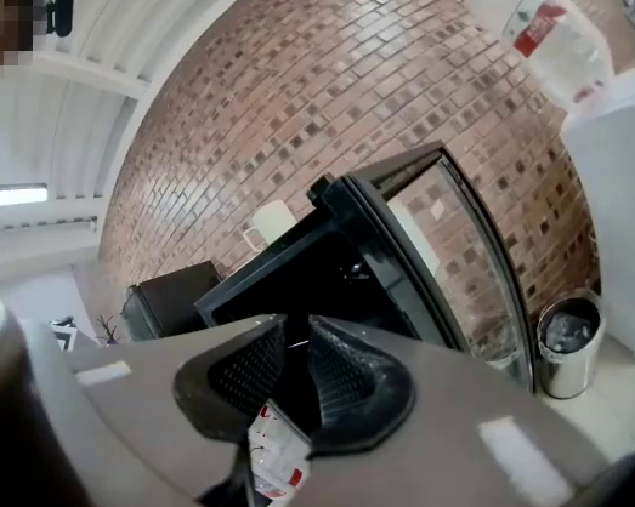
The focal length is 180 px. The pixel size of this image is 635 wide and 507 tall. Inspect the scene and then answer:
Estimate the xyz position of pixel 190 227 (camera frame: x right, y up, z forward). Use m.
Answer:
(-0.652, 0.119, 0.804)

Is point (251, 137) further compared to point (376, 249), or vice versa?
point (251, 137)

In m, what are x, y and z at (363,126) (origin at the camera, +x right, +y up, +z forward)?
(0.161, 0.408, 0.510)

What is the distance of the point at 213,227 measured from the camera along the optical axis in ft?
2.495

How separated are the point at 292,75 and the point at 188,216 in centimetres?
81.5

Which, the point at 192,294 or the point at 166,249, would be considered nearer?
the point at 192,294

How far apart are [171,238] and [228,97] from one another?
82.0 cm

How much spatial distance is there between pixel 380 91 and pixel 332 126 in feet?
0.691

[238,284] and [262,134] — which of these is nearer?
[238,284]

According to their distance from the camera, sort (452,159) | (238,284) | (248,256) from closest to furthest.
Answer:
(238,284), (452,159), (248,256)

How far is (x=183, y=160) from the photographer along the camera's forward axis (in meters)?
0.723

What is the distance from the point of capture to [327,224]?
222 mm

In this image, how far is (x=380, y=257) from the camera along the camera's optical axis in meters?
0.164

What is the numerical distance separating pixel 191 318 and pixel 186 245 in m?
0.448

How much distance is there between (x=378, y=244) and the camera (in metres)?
0.158

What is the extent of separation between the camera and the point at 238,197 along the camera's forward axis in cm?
68.7

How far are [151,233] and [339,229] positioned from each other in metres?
1.323

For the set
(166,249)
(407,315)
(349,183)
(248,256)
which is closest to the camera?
(349,183)

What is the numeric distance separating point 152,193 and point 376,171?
51.91 inches

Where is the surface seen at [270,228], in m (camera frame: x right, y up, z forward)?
(-0.104, 0.054, 0.391)

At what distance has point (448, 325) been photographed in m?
0.154

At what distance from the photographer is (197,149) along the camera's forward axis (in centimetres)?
68.8

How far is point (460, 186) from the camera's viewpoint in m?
0.339
